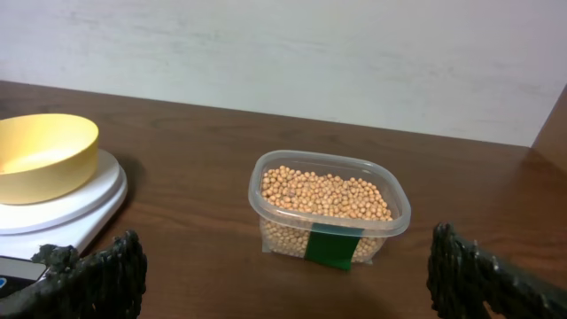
- are the fingers sitting to the left of the white scale near (x=62, y=221)? (Y/N)
= N
- Which lateral direction should the end effector move to get clear of the pale yellow bowl near (x=48, y=141)?
= right
- In this photo, which way must the pale yellow bowl near (x=48, y=141) travel vertically to reach the white scale near (x=62, y=221): up or down?
= down
